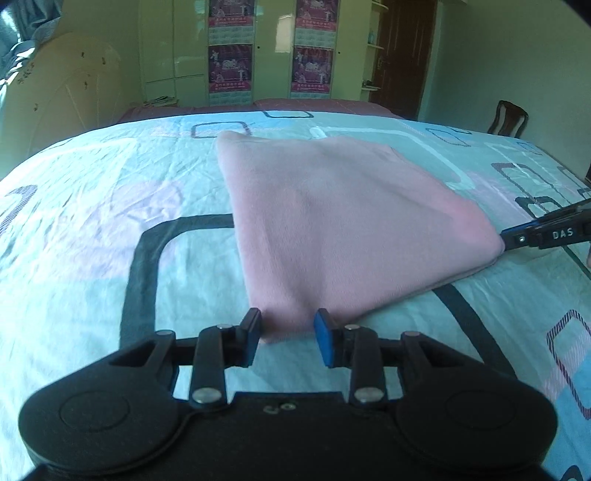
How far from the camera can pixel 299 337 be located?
0.16 meters

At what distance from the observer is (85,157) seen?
357mm

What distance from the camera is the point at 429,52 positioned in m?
2.53

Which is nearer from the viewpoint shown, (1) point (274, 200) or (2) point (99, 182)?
(1) point (274, 200)

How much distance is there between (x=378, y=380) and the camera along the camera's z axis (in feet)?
0.22

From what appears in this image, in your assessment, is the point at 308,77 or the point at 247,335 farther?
the point at 308,77

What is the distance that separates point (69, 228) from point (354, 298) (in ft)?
0.91

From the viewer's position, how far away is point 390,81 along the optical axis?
2.76 meters

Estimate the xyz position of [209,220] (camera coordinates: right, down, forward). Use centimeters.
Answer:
(-7.3, -2.8, 24.6)

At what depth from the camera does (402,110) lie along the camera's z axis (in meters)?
3.05

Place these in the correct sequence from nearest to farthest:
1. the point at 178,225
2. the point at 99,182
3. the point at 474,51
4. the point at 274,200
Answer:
1. the point at 274,200
2. the point at 178,225
3. the point at 99,182
4. the point at 474,51

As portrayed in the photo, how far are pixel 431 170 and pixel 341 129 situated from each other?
0.666 feet

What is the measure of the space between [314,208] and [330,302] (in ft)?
0.27

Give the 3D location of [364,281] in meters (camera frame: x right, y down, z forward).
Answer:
(0.051, 0.021, 0.183)

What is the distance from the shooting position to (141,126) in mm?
482

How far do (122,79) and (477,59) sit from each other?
11.291 feet

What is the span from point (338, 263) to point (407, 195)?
0.450ft

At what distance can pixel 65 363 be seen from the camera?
121mm

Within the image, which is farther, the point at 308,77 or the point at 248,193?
the point at 308,77

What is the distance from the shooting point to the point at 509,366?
0.14 metres

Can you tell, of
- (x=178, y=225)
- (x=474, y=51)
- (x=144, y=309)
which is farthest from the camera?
(x=474, y=51)

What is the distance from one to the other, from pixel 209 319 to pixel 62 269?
0.485 ft

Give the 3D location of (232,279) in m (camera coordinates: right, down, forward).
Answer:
(-0.041, 0.020, 0.194)
